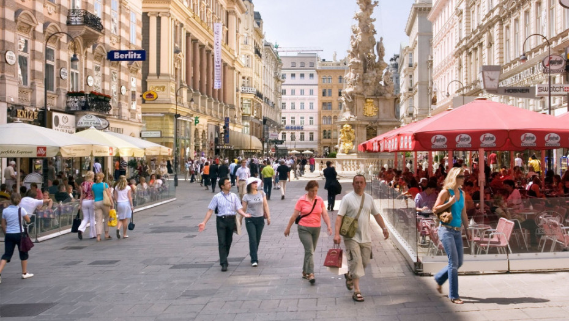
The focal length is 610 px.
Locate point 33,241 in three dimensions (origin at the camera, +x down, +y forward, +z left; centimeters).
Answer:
(184, 1376, 566)

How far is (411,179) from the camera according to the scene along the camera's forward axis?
634 inches

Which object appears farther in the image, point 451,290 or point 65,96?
point 65,96

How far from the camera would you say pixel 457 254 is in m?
7.64

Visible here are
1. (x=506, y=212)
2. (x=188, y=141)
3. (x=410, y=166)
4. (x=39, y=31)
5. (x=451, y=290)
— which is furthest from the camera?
(x=188, y=141)

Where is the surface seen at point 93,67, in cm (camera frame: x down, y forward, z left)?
(-482, 3156, 988)

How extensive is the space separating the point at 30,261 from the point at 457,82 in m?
52.7

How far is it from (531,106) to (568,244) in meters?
29.9

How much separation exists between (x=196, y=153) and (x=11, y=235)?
44.7 meters

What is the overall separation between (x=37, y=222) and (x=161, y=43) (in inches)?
1347

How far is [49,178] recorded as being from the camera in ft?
82.8

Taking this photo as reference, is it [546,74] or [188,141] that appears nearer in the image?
[546,74]

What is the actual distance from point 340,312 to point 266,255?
428cm

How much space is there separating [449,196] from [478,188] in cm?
551

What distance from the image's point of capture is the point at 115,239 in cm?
1438

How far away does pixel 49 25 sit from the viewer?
2634 cm

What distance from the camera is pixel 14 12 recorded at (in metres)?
23.7

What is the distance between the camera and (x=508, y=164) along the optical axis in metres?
39.1

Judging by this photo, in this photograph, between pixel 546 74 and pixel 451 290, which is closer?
pixel 451 290

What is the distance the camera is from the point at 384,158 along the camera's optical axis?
4228cm

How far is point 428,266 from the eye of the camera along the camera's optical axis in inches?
367

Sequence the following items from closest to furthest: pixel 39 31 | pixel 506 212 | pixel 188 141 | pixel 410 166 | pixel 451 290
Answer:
pixel 451 290, pixel 506 212, pixel 39 31, pixel 410 166, pixel 188 141

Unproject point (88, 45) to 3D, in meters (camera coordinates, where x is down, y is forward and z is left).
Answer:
(-5.77, 30.52, 9.83)
